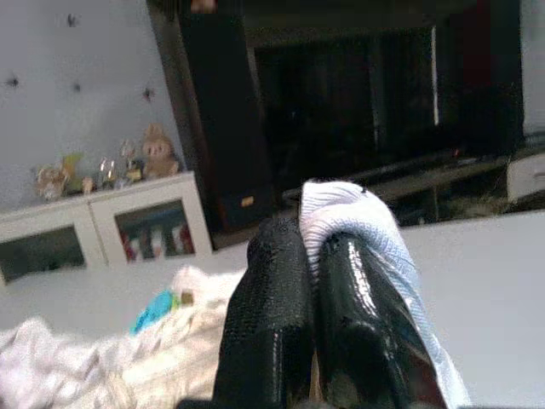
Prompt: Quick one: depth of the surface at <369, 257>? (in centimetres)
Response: Looking through the camera, the surface at <369, 257> is about 7.4 centimetres away.

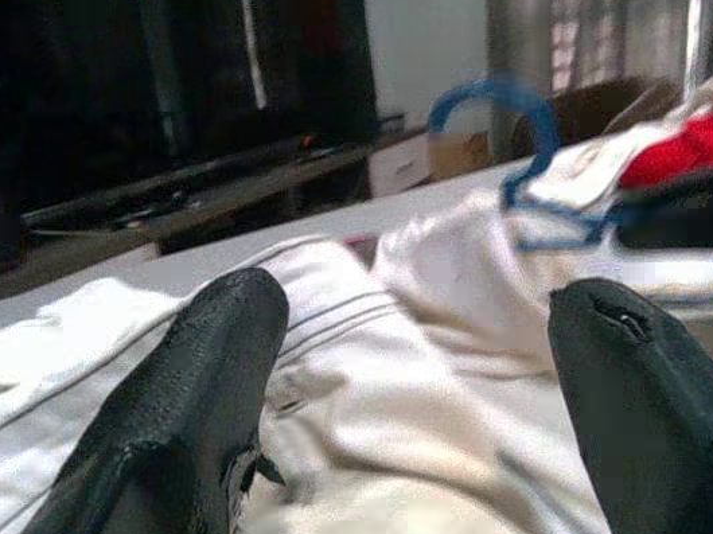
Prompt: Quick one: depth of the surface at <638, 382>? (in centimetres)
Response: Looking through the camera, the surface at <638, 382> is about 7.1 centimetres away.

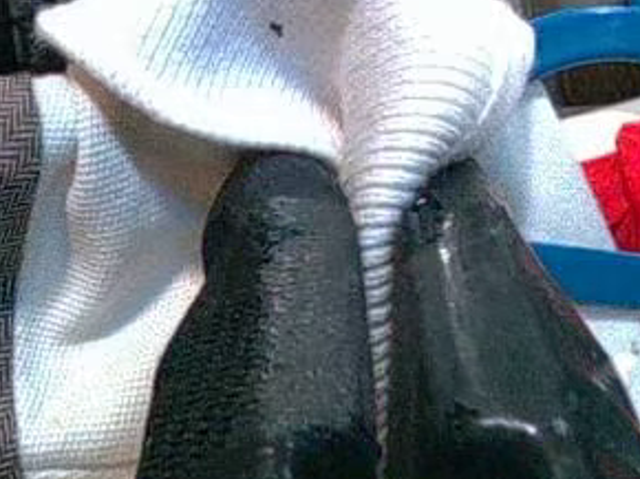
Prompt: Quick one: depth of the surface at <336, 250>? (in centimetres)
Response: Looking through the camera, the surface at <336, 250> is about 7.3 centimetres away.

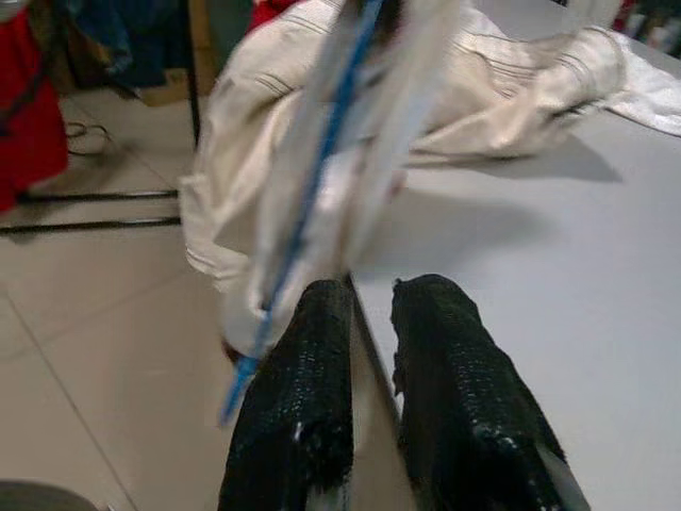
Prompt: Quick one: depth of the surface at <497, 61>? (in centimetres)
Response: Looking through the camera, the surface at <497, 61> is about 44.0 centimetres away.

